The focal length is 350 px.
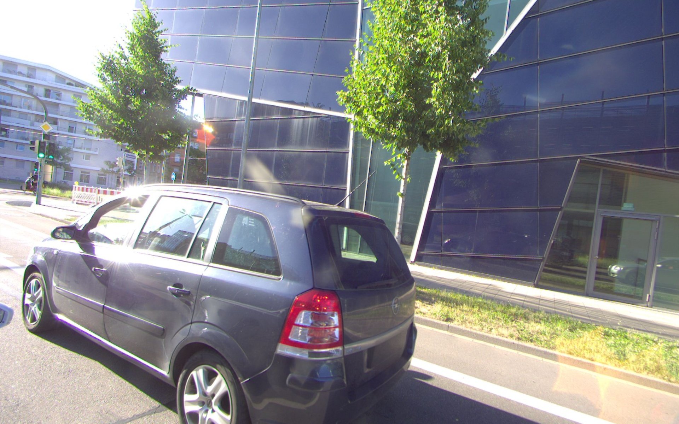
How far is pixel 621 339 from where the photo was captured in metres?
5.78

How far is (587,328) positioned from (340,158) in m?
9.30

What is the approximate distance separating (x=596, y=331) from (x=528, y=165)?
534 cm

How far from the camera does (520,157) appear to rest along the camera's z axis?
33.2 ft

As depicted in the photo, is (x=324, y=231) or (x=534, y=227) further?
(x=534, y=227)

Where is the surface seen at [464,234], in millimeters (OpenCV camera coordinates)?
(3848, 387, 10832)

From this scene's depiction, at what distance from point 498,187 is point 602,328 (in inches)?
196

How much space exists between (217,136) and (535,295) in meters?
15.0

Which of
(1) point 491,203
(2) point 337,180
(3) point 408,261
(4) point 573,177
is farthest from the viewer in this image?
(2) point 337,180

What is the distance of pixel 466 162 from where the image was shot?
1088cm

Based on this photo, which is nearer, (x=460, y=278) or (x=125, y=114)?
(x=460, y=278)

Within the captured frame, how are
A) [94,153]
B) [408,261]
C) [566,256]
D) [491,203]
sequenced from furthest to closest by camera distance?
[94,153], [566,256], [491,203], [408,261]

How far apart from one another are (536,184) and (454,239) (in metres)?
2.72

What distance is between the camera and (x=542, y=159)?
32.3ft

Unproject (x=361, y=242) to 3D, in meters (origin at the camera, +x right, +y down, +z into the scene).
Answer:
(0.13, 0.13, 2.15)

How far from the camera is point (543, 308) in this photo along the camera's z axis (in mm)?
7466

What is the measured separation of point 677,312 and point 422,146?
7729mm

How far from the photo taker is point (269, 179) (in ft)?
50.1

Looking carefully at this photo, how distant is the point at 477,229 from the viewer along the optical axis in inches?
419

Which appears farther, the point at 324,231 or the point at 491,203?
the point at 491,203

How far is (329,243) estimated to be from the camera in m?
1.94

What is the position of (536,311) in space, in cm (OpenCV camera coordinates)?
(392, 174, 701)

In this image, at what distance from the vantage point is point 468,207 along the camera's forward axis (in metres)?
10.8
